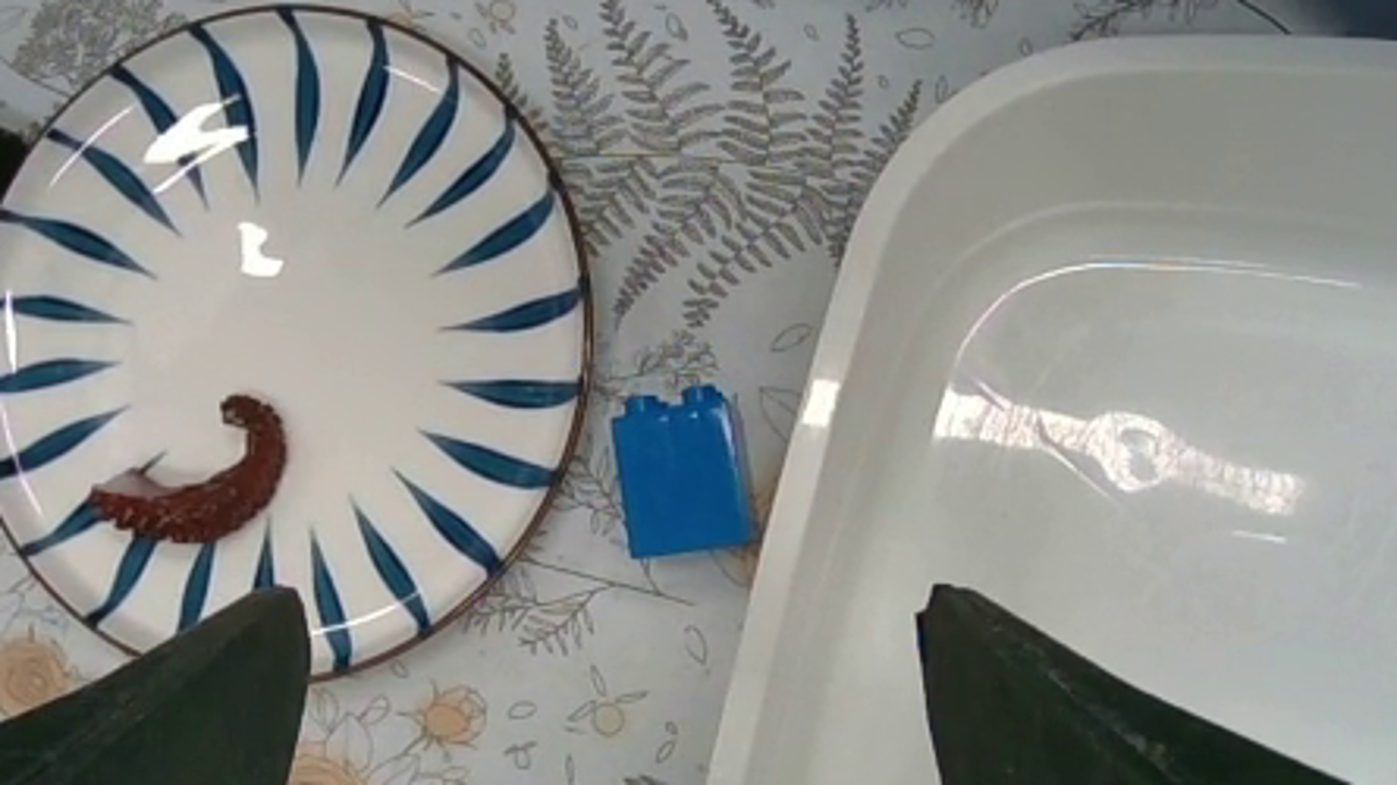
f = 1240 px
Look at the blue block near (679, 460): is the plate near (302, 215) to its left or its right in the photo?
=> left
At a 1 cm opening, is the blue block near (679, 460) too wide for the gripper fingers? True or false?
=> true
If you start at the blue block near (679, 460) and move toward the plate near (302, 215) in the picture, do you go down or up?
=> up
